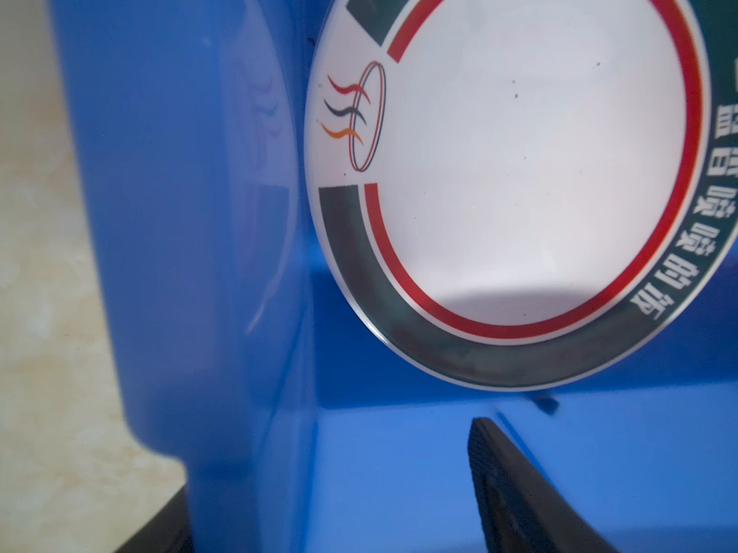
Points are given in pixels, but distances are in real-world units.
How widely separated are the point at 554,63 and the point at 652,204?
67 millimetres

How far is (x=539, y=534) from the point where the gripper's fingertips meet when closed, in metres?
0.049

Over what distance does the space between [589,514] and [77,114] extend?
0.677 feet

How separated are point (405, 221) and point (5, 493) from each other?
23.3 cm

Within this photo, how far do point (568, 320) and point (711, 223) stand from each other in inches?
2.46

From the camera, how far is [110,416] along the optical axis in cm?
15.1

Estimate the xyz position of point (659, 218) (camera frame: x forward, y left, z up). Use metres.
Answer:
(0.127, -0.117, 0.022)

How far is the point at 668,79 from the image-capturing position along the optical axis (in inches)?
4.39

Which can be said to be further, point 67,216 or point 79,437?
point 79,437

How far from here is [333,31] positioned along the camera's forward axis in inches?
3.58

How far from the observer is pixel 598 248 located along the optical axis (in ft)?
0.425

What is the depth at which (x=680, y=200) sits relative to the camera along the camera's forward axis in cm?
12.4

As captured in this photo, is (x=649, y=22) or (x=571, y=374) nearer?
(x=649, y=22)

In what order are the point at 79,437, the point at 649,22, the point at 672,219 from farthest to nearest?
the point at 79,437
the point at 672,219
the point at 649,22

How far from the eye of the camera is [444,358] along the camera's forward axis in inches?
5.12

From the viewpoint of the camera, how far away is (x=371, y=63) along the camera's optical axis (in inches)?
3.83

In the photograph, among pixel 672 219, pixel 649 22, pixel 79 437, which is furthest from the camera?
pixel 79 437

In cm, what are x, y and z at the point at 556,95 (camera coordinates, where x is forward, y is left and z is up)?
(11.3, -6.9, 6.2)

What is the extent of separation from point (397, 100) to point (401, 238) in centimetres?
4.5

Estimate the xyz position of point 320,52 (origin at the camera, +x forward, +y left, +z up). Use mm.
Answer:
(92, 15, 64)

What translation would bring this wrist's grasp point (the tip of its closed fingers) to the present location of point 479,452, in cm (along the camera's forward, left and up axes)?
(-0.6, -3.4, 0.1)

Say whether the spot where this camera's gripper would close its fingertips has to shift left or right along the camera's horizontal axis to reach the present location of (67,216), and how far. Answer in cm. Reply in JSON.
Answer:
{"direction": "left", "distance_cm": 12.4}

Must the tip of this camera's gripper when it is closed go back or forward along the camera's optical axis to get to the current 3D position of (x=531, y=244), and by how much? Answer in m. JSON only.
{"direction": "forward", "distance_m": 0.031}

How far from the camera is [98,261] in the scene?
0.047 m

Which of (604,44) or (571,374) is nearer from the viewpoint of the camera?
(604,44)

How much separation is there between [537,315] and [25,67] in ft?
0.720

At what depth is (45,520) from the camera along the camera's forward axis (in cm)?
16.2
